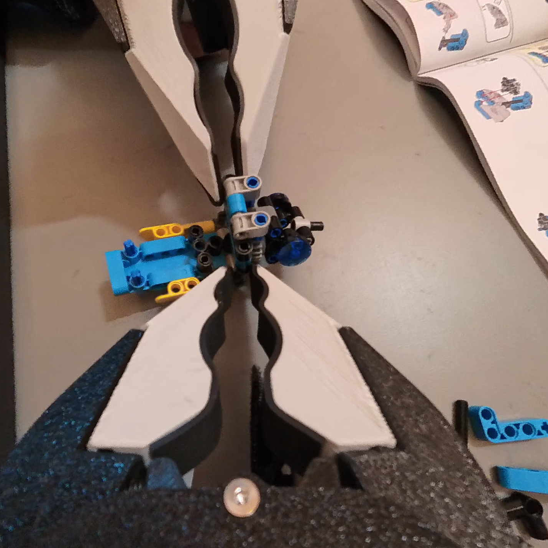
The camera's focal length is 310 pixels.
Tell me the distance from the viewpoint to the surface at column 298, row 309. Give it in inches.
around 4.1in
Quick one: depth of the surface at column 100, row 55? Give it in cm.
around 22.6cm
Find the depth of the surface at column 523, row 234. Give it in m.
around 0.193m
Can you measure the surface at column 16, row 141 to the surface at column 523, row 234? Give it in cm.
around 31.6cm
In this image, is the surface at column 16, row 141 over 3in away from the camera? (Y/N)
Y
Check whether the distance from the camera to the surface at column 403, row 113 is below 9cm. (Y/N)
N
